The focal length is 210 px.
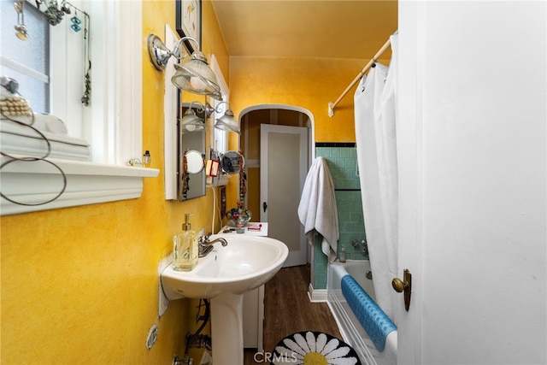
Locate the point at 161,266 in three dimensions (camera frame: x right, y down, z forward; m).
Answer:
(-0.42, 0.31, 0.77)

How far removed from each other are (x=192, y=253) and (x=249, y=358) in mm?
1149

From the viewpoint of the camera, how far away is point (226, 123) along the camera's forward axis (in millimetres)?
1315

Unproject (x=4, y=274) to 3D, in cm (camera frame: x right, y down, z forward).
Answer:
(-39, 13, 30)

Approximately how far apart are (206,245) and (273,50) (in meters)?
1.86

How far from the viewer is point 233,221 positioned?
5.30ft

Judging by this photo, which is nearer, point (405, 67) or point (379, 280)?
point (405, 67)

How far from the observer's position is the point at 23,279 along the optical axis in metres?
0.33

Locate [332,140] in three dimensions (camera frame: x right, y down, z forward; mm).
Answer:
(606, -434, 2145)

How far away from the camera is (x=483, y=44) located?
1.32ft

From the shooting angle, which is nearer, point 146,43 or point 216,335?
point 146,43

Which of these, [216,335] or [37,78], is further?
[216,335]

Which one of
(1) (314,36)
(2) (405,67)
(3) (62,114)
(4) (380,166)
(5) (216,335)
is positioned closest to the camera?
(3) (62,114)

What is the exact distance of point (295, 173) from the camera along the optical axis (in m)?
3.01

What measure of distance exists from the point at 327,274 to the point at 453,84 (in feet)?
6.71

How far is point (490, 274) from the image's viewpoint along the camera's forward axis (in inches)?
15.3

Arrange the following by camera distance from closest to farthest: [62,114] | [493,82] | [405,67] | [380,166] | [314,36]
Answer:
[493,82], [62,114], [405,67], [380,166], [314,36]

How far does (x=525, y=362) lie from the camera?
0.33 m

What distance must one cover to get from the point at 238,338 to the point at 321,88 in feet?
7.08

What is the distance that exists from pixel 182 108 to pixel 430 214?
0.98 metres

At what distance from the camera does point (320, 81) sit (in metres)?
2.12

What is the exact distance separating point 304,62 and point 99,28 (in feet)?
6.35

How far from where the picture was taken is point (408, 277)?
60 cm
